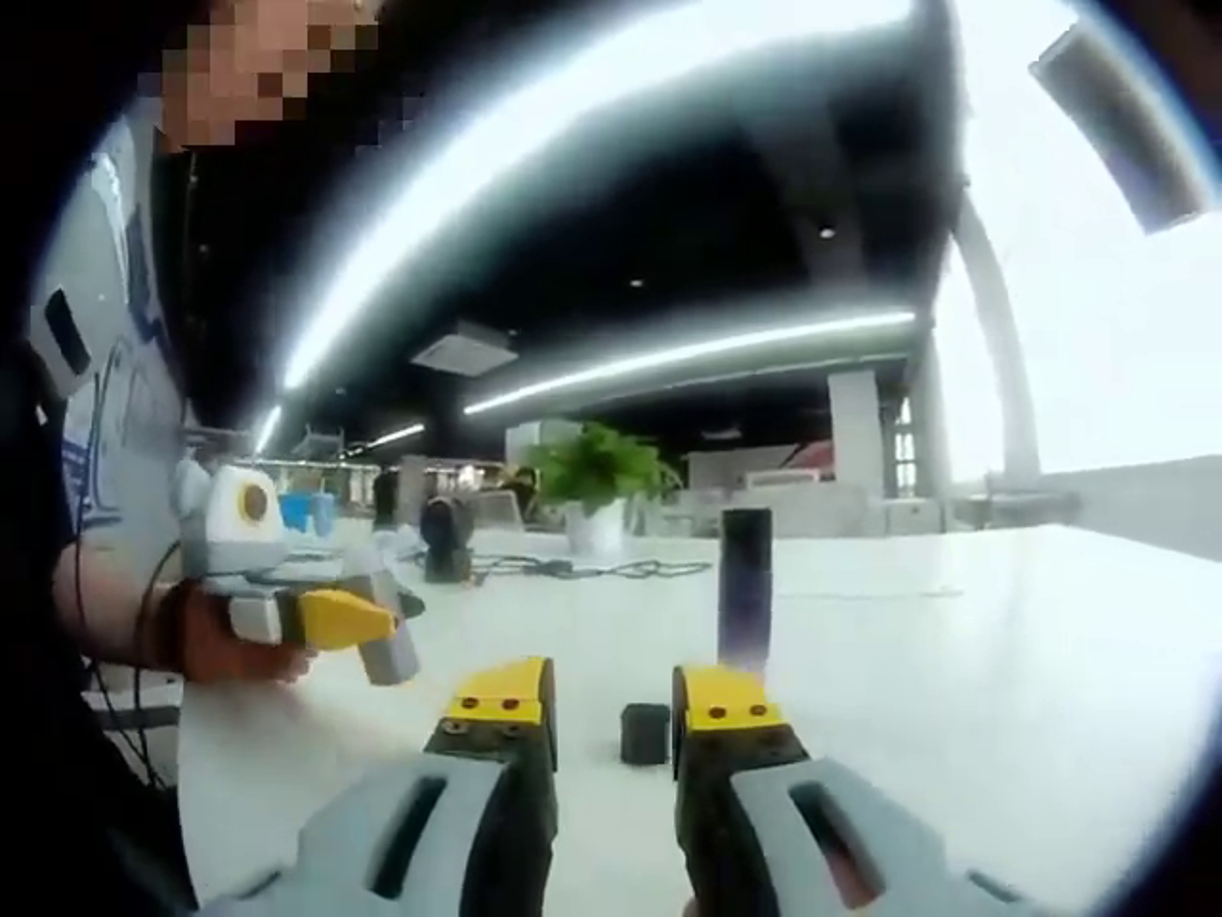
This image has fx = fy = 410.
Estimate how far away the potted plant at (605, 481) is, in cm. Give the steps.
True span ≈ 26.2 cm
Edges: (563, 507), (656, 450)
Span in pixels = √((656 − 563)² + (507 − 450)²) = 109 px
Depth = focal length × true span ÷ span in pixels = 410 × 26.2 ÷ 109 = 98.6 cm
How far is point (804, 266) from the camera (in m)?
2.737
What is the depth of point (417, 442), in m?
4.928
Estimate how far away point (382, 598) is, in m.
0.159
